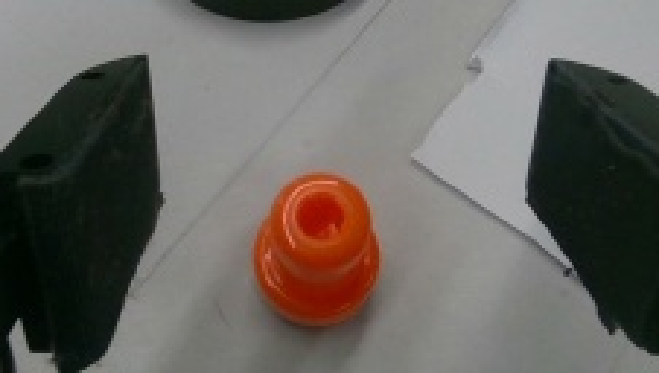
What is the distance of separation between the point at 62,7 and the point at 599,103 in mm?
137

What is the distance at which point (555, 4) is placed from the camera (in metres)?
0.173

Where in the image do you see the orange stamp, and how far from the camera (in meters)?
(316, 249), 0.108 meters

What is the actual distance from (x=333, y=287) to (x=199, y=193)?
0.142ft

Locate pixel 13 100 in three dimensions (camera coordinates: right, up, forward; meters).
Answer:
(-0.079, 0.021, 0.153)

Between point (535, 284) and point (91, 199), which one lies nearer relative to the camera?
point (91, 199)

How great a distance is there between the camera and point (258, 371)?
0.132 metres

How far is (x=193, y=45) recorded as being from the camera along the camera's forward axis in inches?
6.39

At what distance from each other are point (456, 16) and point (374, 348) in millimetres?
90

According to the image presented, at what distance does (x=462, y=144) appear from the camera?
154mm

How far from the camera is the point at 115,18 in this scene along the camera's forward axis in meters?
0.164

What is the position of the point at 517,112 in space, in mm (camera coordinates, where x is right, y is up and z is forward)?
(47, 19, 159)

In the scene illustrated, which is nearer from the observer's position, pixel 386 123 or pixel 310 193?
pixel 310 193

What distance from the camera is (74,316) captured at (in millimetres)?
76

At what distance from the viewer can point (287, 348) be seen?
0.135 metres

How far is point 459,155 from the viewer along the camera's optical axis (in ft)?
0.503

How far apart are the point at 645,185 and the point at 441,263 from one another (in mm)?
66

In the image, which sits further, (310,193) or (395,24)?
(395,24)
